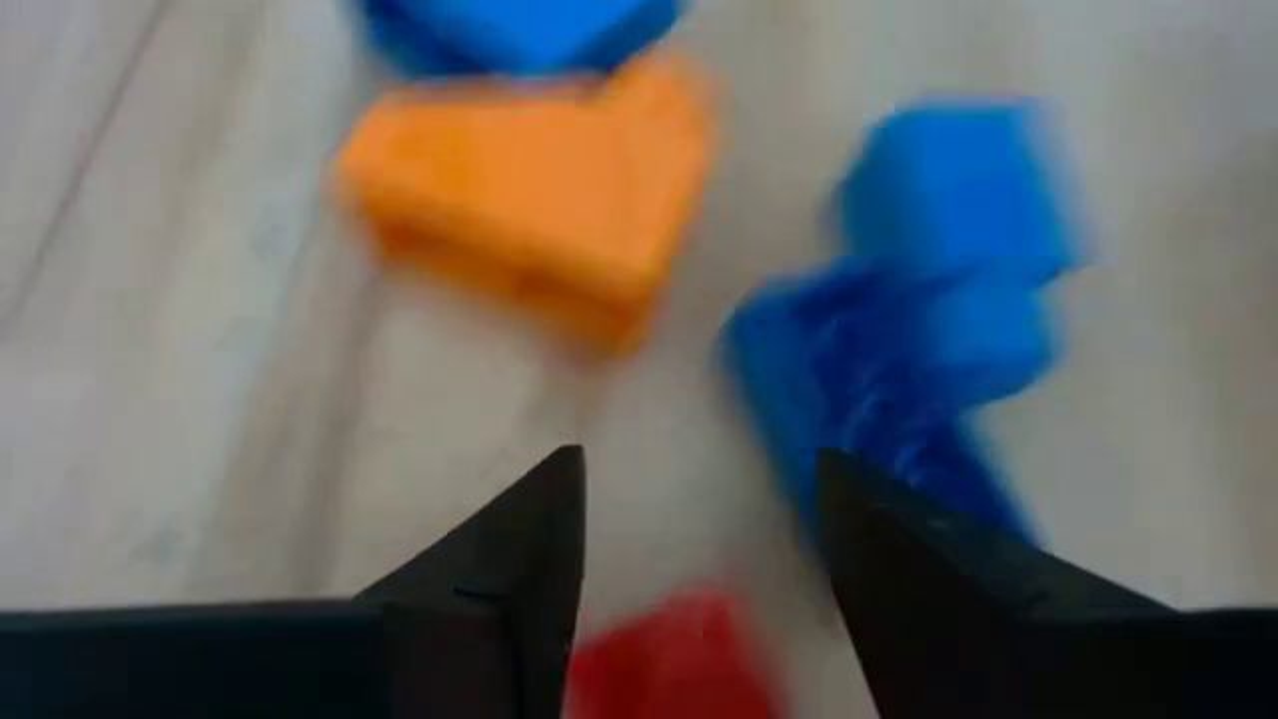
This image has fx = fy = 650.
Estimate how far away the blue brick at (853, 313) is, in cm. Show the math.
Actual size ≈ 5.6 cm
Edge pixels: (738, 308), (1048, 322)
Size in pixels = √((1048 - 738)² + (322 - 308)²) = 310 px
Distance from the camera = focal length · actual size / size in pixels = 650 · 5.6 / 310 = 11.7 cm
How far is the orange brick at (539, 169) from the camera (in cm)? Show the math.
Actual size ≈ 6.0 cm
Edge pixels: (374, 104), (686, 228)
Size in pixels = √((686 - 374)² + (228 - 104)²) = 336 px
Distance from the camera = focal length · actual size / size in pixels = 650 · 6.0 / 336 = 11.6 cm
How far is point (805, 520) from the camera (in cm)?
12.7
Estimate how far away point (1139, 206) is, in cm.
16.3
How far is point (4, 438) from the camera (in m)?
0.12
